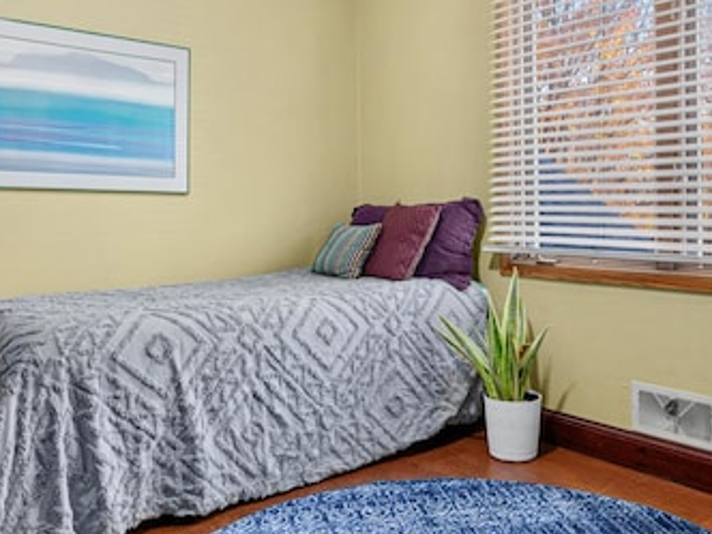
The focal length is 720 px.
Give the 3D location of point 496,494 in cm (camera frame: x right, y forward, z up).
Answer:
(49, 258, -79)

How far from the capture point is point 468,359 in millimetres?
3125

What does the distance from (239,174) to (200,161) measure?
0.23m

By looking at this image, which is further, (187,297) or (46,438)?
(187,297)

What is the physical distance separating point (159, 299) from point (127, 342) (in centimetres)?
52

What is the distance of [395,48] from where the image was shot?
3.89 meters

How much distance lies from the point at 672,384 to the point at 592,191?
0.81m

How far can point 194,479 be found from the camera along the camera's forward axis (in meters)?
2.42

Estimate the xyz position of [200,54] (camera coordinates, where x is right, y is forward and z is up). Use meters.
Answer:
(-0.78, 3.54, 1.07)

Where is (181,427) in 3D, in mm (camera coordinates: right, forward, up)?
(-575, 2407, -524)

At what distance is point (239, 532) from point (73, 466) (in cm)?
54

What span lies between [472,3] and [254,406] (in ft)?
7.17

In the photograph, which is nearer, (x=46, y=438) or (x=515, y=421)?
(x=46, y=438)

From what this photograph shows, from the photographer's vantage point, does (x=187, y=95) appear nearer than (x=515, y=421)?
No

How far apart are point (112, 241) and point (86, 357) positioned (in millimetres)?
1225

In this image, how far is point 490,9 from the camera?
131 inches

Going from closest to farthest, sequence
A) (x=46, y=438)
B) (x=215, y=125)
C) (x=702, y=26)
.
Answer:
(x=46, y=438)
(x=702, y=26)
(x=215, y=125)

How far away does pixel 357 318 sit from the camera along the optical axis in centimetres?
285

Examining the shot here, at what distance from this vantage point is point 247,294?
2.84 m

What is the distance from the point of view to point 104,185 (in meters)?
3.26

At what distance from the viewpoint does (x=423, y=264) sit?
3357 mm

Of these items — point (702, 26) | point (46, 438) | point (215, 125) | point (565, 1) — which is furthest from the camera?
point (215, 125)

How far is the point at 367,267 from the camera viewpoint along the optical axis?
3.38 metres
